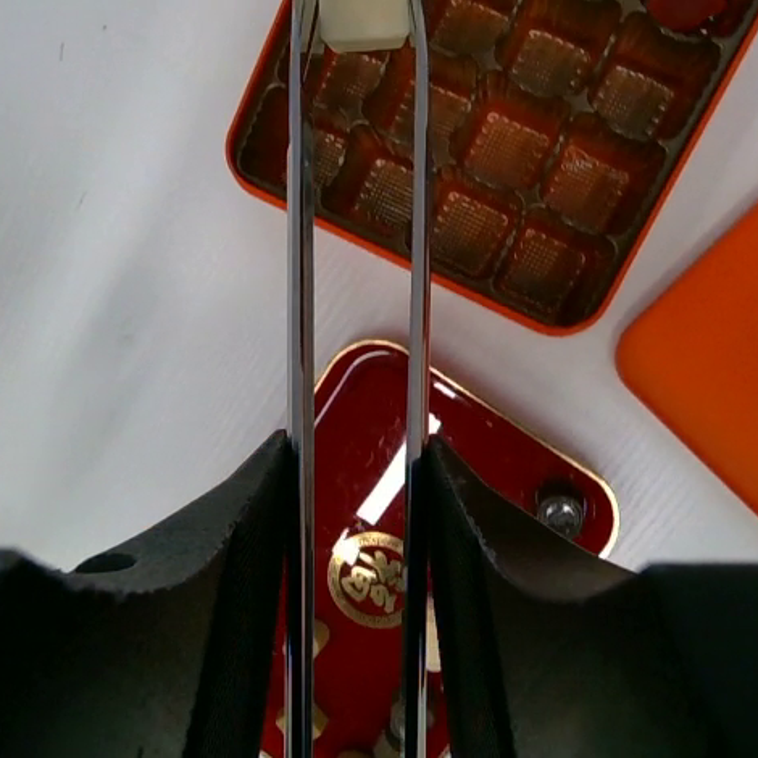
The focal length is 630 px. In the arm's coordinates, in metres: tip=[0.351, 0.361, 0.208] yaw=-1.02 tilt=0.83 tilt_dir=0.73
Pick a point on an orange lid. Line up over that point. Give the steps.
Orange lid: pixel (755, 355)
Where the gripper would land: (428, 382)
Error right in the picture ~ 0.158 m
Error up in the picture ~ 0.017 m
Picture right, in the arm's axes = (cos(yaw), sin(yaw)) = (cos(-1.02), sin(-1.02)) = (0.523, -0.852)
Picture up, in the arm's axes = (-sin(yaw), cos(yaw)) = (0.852, 0.523)
Move = error right * picture right + error up * picture up = 0.158 * (0.523, -0.852) + 0.017 * (0.852, 0.523) = (0.097, -0.126) m
New position = tip + move = (0.351, 0.361) + (0.097, -0.126) = (0.448, 0.235) m
Length of the move = sqrt(0.097**2 + (-0.126)**2) = 0.159 m
Already lined up (within 0.02 m)? 0.159 >= 0.02, so no
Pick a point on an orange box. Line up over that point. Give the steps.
Orange box: pixel (547, 39)
Where the gripper would land: (428, 382)
Error right in the picture ~ 0.055 m
Error up in the picture ~ 0.167 m
Picture right, in the arm's axes = (cos(yaw), sin(yaw)) = (cos(-1.02), sin(-1.02)) = (0.523, -0.852)
Picture up, in the arm's axes = (-sin(yaw), cos(yaw)) = (0.852, 0.523)
Move = error right * picture right + error up * picture up = 0.055 * (0.523, -0.852) + 0.167 * (0.852, 0.523) = (0.171, 0.040) m
New position = tip + move = (0.351, 0.361) + (0.171, 0.040) = (0.522, 0.401) m
Length of the move = sqrt(0.171**2 + 0.040**2) = 0.176 m
Already lined up (within 0.02 m)? 0.176 >= 0.02, so no
